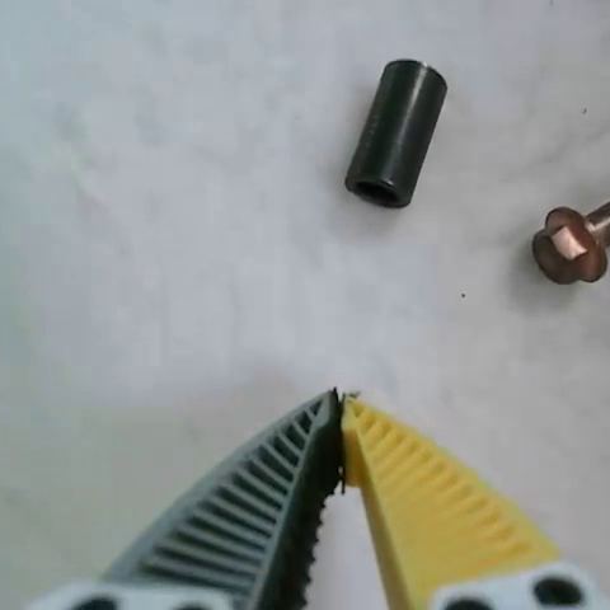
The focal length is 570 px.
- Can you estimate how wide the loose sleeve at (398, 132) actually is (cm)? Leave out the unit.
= 1.7
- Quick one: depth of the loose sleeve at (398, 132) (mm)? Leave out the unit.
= 143
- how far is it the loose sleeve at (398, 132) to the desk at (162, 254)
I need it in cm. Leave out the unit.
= 6.9
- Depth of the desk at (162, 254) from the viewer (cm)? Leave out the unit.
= 15.2
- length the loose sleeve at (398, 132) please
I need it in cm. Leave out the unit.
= 3.7
